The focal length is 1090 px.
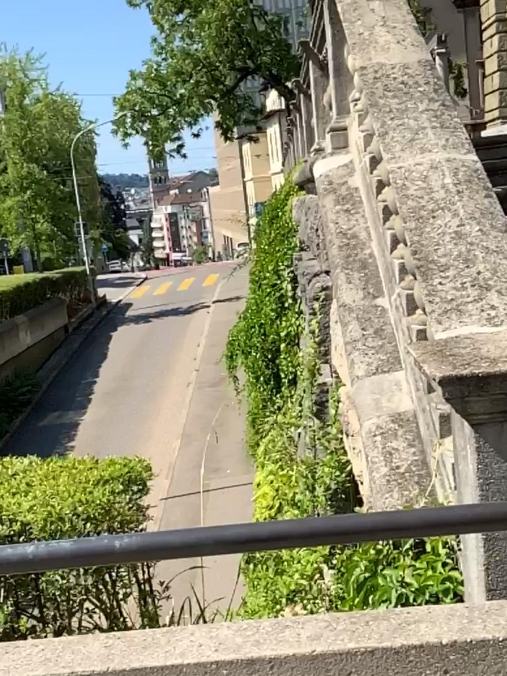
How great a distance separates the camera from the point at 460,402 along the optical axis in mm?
2711

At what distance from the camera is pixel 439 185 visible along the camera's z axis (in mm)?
3817

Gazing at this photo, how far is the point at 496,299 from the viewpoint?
3242mm

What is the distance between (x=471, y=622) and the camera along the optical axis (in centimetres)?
196

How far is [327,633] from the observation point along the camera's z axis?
76.9 inches

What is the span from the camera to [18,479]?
301 centimetres

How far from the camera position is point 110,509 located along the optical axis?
3.00m

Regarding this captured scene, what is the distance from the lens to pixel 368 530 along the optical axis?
1.53 meters
